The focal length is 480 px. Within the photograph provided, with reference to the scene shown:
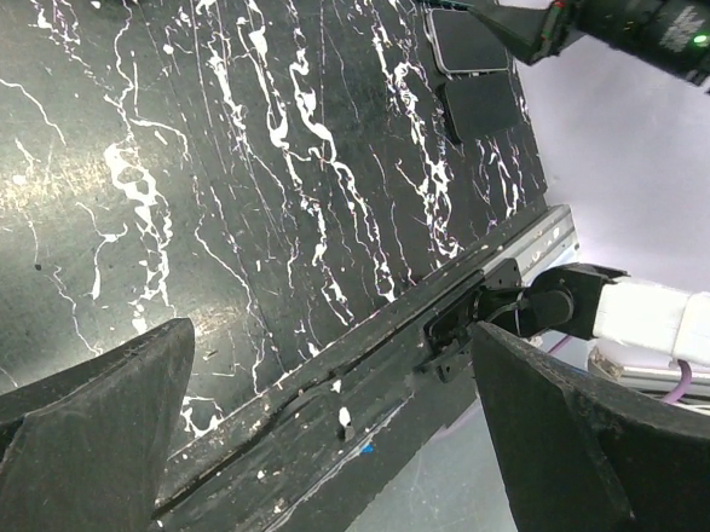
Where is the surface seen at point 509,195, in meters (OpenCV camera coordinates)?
(0.204, -0.093, 0.633)

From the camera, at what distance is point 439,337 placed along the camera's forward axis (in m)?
0.504

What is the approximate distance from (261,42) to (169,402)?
0.337m

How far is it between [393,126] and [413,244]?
0.122 meters

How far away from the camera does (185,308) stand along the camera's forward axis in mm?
323

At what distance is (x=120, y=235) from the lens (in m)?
0.297

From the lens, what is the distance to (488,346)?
13.7 cm

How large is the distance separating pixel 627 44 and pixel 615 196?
360 mm

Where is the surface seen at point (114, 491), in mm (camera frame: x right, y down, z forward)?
(-50, 47, 94)

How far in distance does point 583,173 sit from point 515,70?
17.6 cm

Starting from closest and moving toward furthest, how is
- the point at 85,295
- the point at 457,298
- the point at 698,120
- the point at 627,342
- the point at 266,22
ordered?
1. the point at 85,295
2. the point at 266,22
3. the point at 627,342
4. the point at 457,298
5. the point at 698,120

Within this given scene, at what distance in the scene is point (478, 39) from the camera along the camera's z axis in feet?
1.965

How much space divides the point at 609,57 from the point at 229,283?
22.08 inches

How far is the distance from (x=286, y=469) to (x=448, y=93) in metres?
0.432

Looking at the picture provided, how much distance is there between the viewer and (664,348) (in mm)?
412

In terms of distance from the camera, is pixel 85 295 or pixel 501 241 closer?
pixel 85 295

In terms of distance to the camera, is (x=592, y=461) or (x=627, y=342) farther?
(x=627, y=342)

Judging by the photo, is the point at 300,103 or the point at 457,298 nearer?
the point at 300,103

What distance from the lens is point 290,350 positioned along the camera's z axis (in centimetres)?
38.0

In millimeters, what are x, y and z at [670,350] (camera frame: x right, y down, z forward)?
(269, 72, 408)

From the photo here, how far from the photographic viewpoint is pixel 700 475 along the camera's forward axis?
5.8 cm

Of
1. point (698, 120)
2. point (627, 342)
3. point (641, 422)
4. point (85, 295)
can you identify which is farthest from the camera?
point (698, 120)

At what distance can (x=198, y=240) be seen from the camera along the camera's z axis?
1.093 feet
